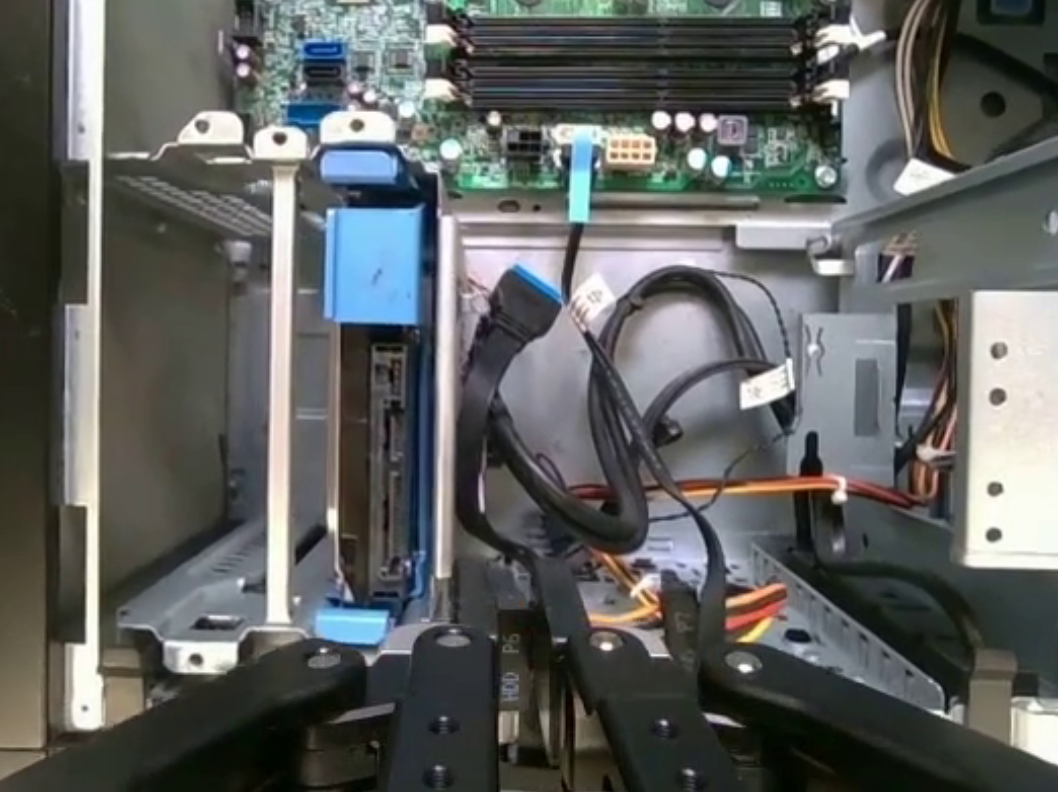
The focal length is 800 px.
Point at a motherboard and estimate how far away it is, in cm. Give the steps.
Location: (532, 19)
Edges: (232, 36), (813, 36)
Span in the image = 813 - 232 = 581 px
Physical span ≈ 22.7 cm
Distance from the camera = focal length × physical span / span in the image = 800 × 22.7 / 581 = 31.3 cm
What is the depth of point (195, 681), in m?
0.186
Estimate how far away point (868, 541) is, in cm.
27.8
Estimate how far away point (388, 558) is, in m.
0.191
